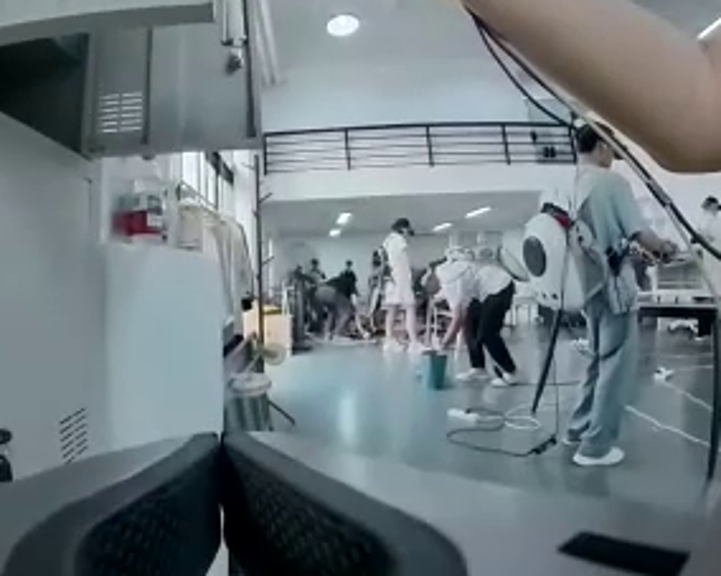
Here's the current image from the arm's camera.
1. ok so point 458,447 and point 67,432, which one is further away from the camera in this shot
point 458,447
2. How far away does point 49,290 sit from the point where this was shot? [m] Number only.
0.33
3. depth from camera for point 34,348
[m] Number only.
0.30
